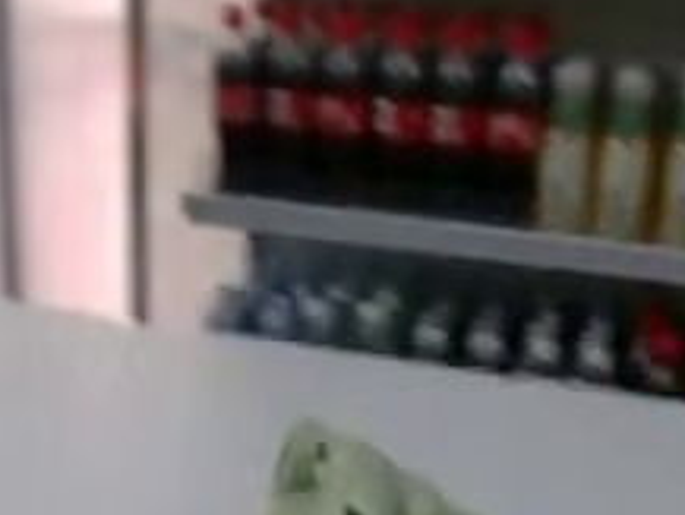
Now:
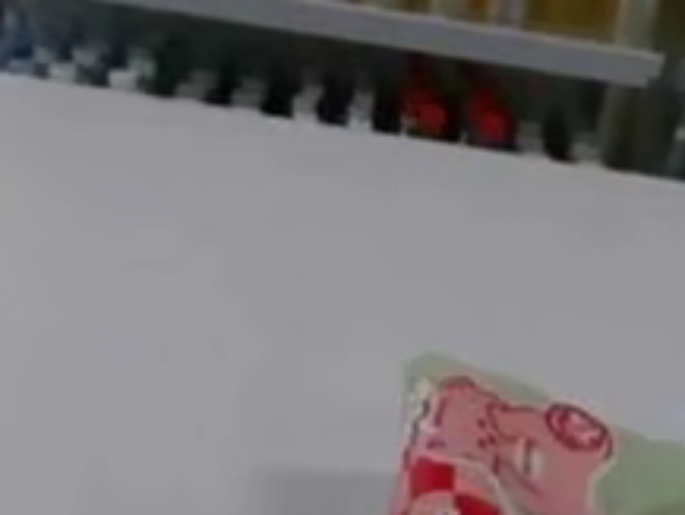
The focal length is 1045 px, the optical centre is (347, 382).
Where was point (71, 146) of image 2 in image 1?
[337, 410]
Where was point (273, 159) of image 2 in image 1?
[517, 418]
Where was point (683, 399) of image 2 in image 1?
out of view
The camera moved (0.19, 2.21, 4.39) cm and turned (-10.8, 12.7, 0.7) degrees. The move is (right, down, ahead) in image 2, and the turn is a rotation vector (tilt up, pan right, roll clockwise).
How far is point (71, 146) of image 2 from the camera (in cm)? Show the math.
In image 1: (337, 410)
Lens distortion: small
With the camera's turn undone = (337, 410) rotated by (10.8, -12.7, -0.7) degrees = (98, 210)
Shift in y = 210 - 146 = 64 px
Pixels from centre = 210 - 382 = -172 px
Depth = (focal length · move down - pixels from centre · move ahead) / shift = (1045 · 2.21 - (-172) · 4.39) / 64 = (2309.45 - (-755.08)) / 64 = 3064.53 / 64 = 47.9 cm
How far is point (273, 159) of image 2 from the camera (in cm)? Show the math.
In image 1: (517, 418)
Lens distortion: small
With the camera's turn undone = (517, 418) rotated by (10.8, -12.7, -0.7) degrees = (283, 219)
Shift in y = 219 - 159 = 60 px
Pixels from centre = 219 - 382 = -163 px
Depth = (focal length · move down - pixels from centre · move ahead) / shift = (1045 · 2.21 - (-163) · 4.39) / 60 = (2309.45 - (-715.57)) / 60 = 3025.02 / 60 = 50.4 cm
